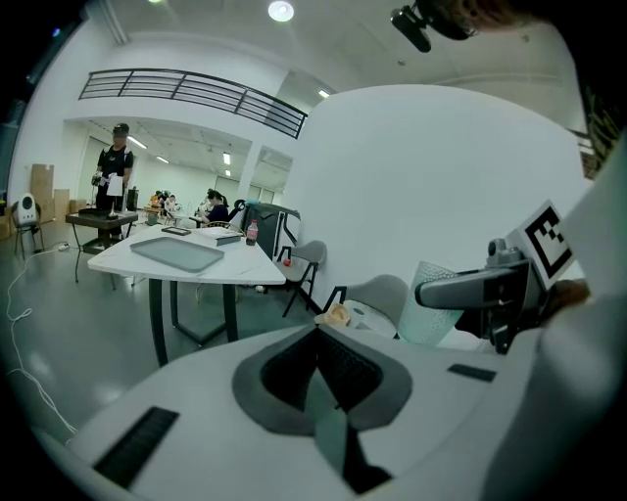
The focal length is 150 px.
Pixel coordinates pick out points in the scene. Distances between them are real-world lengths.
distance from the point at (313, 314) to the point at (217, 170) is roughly 5.83 m
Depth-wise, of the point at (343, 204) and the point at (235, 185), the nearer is the point at (343, 204).
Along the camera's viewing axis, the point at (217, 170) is 4.44 m out.
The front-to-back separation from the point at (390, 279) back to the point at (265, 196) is 4.98 m.
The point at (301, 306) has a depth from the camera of 1.68 m.
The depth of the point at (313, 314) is 1.59 m.
